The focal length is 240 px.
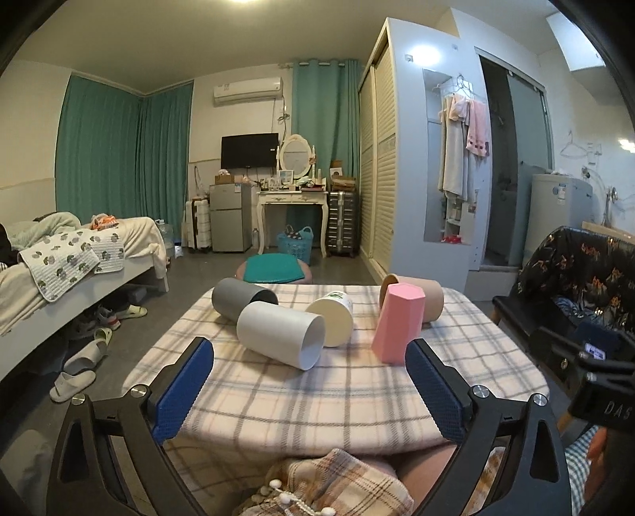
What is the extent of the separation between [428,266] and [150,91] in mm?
4261

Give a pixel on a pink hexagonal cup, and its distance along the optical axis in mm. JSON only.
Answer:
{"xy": [395, 324], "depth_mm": 282}

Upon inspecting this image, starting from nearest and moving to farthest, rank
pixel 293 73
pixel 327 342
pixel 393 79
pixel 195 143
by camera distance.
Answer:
pixel 327 342, pixel 393 79, pixel 293 73, pixel 195 143

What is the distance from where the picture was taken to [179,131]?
265.6 cm

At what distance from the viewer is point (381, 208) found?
1807 mm

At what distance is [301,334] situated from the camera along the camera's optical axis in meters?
0.26

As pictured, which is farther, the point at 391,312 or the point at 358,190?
the point at 358,190

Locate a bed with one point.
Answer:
(72, 262)

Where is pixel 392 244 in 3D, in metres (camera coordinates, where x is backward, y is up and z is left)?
(-1.451, 0.173, -0.524)

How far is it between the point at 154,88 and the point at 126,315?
3386 mm

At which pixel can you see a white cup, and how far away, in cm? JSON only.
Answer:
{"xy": [282, 334], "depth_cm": 27.1}

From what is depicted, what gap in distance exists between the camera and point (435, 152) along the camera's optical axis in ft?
4.08

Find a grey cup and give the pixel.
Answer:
(238, 304)

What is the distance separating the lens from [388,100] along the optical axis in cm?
133.9

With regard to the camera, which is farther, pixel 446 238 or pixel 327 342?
pixel 446 238

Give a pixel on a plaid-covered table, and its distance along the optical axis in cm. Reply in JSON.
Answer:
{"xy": [302, 397], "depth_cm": 24.4}

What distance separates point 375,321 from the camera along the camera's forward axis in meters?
0.40

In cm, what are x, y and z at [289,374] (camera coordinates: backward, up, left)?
(-27.9, -12.5, 2.3)

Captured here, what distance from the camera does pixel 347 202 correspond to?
2.44 meters

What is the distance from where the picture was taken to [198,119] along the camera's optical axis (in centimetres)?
258.5

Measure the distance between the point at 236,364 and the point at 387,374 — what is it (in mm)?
194

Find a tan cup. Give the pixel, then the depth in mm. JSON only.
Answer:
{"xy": [433, 301], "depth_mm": 351}

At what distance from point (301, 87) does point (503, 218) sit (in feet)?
9.27
